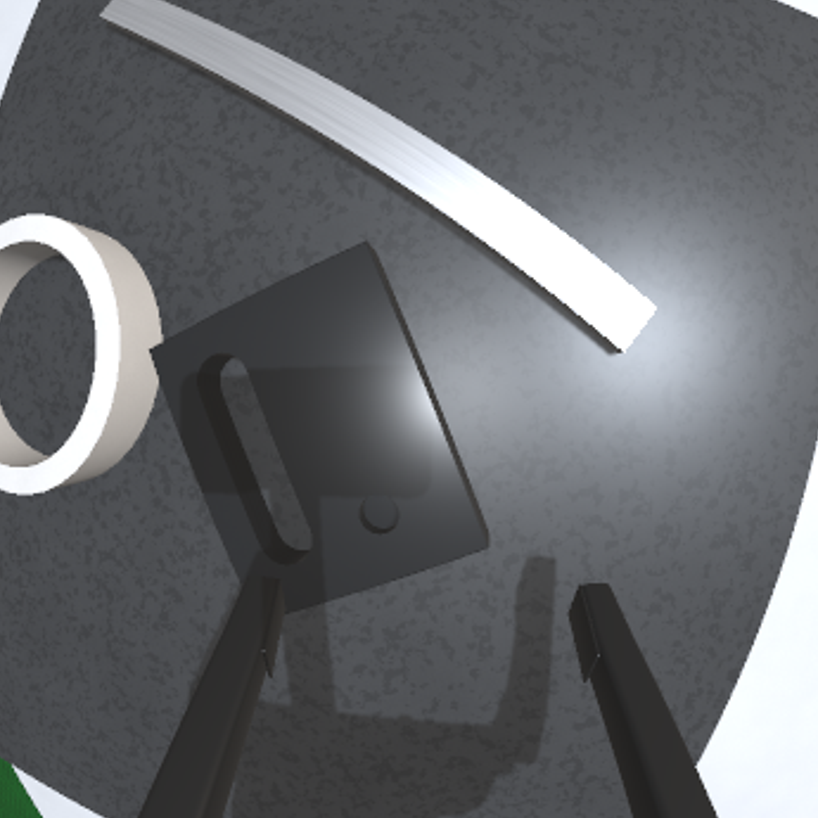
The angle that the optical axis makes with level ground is 82°.
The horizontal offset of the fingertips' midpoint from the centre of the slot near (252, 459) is 60 mm.
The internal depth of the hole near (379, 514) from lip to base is 6 mm.
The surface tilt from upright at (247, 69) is 89°.
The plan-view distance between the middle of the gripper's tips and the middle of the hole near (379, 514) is 22 mm.
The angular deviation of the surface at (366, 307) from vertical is 90°.
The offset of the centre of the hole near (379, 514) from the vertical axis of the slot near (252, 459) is 39 mm.
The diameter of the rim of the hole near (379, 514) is 11 mm.
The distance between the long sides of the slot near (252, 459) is 16 mm.
